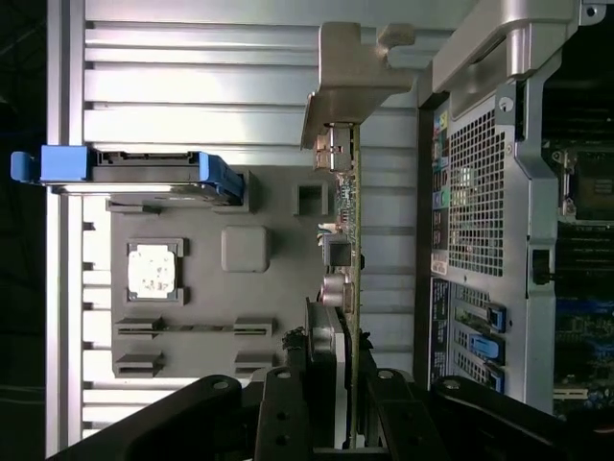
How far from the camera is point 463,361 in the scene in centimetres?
33.3

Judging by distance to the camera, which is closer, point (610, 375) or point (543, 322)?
point (543, 322)

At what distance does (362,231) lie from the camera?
37.6 cm

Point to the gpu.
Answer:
(350, 239)

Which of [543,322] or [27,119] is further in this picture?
[27,119]

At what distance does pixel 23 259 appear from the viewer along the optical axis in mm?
1212

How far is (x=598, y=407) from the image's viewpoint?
35.9 centimetres

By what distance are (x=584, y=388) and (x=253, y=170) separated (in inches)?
15.00

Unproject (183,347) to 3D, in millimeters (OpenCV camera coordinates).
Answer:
(-120, 110, 369)

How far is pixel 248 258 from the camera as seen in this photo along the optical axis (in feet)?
0.756

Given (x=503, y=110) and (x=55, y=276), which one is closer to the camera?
(x=503, y=110)

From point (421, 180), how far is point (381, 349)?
6.73 inches

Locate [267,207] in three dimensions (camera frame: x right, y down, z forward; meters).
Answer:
(-0.038, -0.027, 0.371)

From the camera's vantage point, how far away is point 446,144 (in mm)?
328

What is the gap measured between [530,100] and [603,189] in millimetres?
207

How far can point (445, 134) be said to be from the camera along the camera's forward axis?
0.331m

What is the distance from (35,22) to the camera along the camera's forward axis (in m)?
1.203

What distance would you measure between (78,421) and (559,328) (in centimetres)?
48.7
